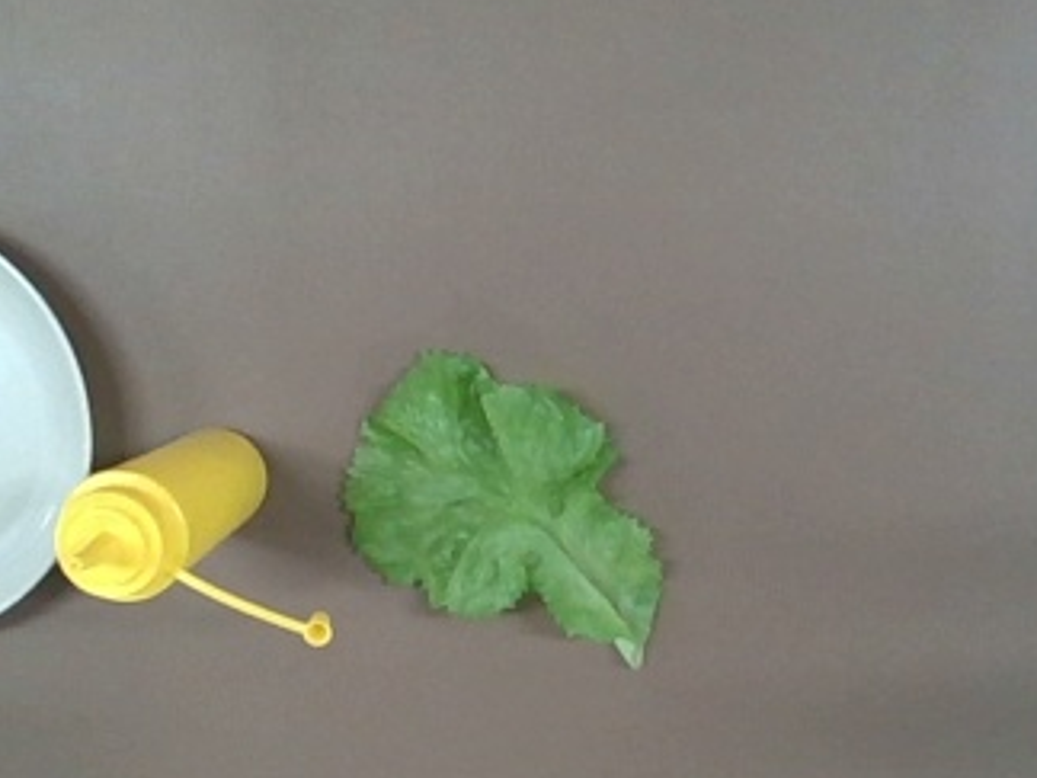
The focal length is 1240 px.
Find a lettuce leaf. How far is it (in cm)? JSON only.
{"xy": [478, 501], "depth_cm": 56.4}
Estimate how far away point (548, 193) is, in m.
0.549
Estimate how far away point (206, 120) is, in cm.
54.5
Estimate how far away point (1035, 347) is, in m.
0.557
